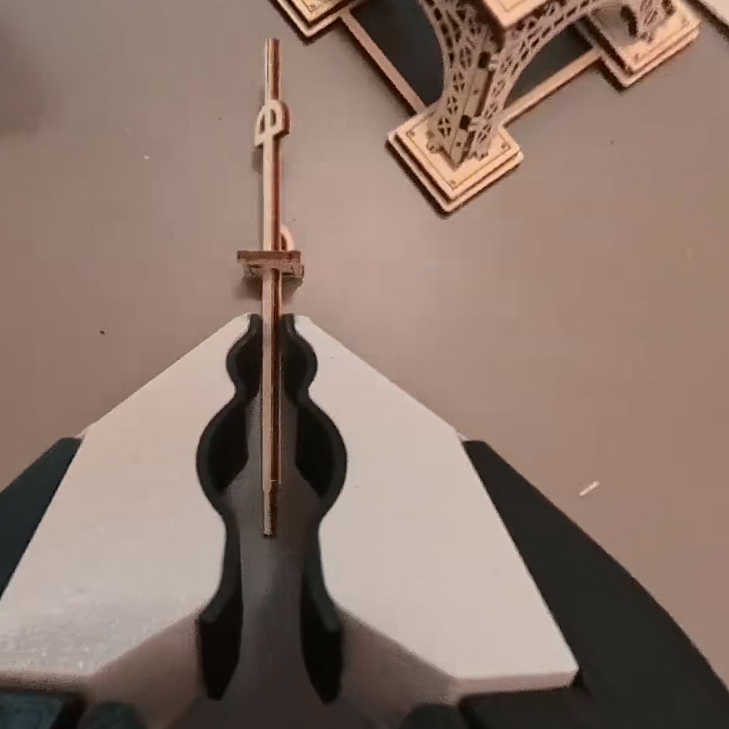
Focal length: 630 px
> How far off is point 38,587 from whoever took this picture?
About 67 mm
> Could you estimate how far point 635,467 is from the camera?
About 164 mm
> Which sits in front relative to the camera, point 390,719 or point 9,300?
Point 390,719
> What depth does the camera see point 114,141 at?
About 157 mm
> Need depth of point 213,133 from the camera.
About 161 mm
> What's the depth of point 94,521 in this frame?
About 76 mm
